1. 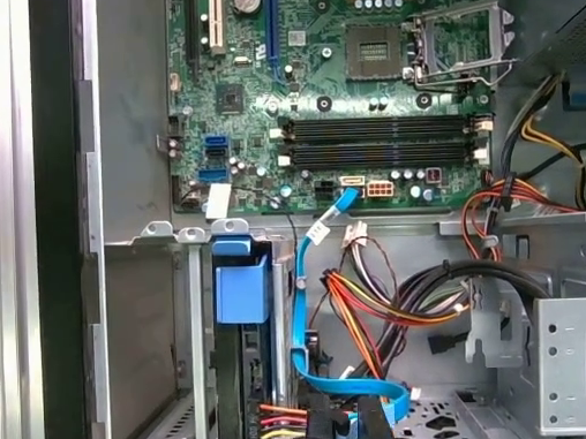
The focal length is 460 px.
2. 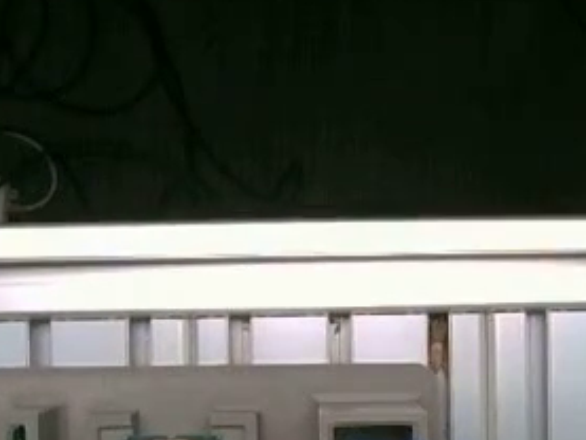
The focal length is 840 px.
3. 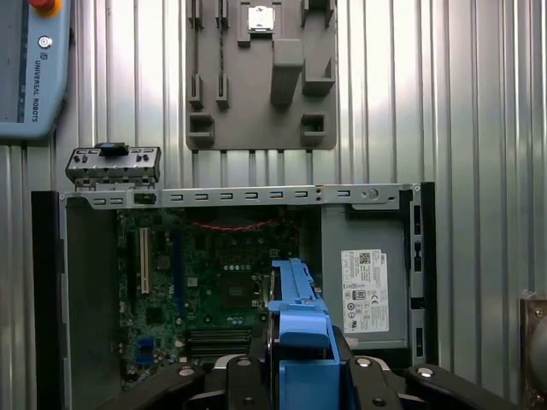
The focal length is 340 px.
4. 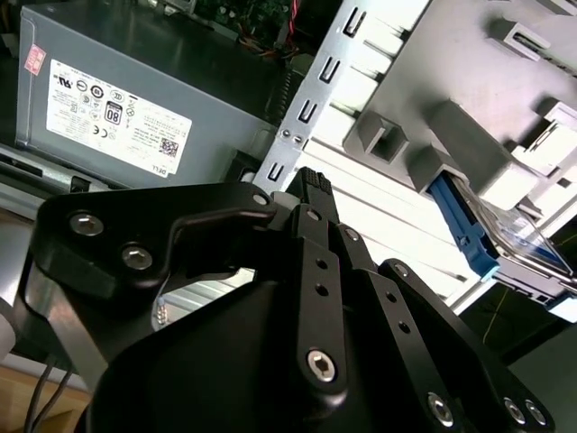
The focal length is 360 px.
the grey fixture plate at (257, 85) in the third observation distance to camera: 18.2 inches.
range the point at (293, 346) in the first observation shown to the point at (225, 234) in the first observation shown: 3.8 inches.
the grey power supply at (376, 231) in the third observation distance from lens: 12.4 inches.
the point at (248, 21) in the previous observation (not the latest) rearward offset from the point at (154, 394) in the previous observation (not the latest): 14.1 inches.
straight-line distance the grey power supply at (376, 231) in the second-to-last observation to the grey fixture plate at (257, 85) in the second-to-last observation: 10.5 inches.
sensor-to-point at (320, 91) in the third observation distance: 17.9 inches.
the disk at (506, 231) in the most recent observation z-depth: 11.0 inches.
